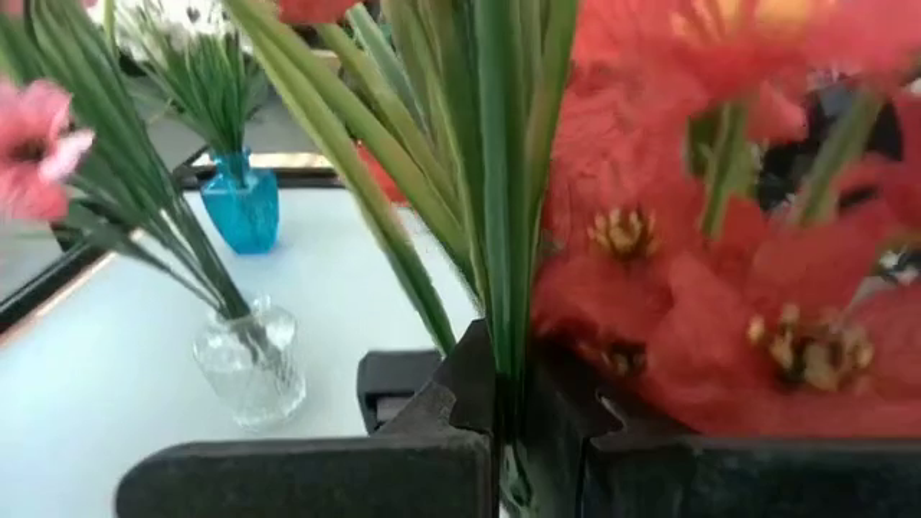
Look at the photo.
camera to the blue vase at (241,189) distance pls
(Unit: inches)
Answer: Approximately 21.7 in.
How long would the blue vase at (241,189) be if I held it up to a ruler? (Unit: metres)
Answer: It's about 0.127 m long.
